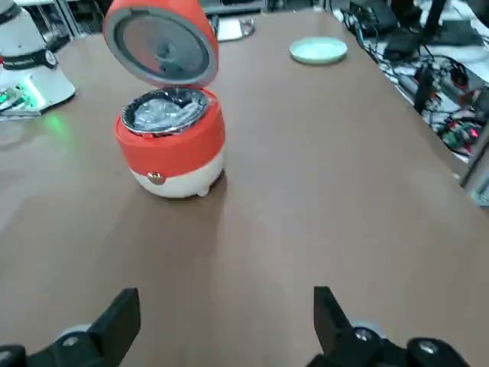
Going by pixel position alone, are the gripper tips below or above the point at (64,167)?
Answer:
Below.
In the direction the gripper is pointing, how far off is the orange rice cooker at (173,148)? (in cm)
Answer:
29.2 cm.
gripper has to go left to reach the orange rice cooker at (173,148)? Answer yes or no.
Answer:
Yes.
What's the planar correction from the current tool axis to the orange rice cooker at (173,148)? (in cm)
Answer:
10.0 cm left / 7.5 cm up.
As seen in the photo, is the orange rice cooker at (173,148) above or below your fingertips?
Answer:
Above.
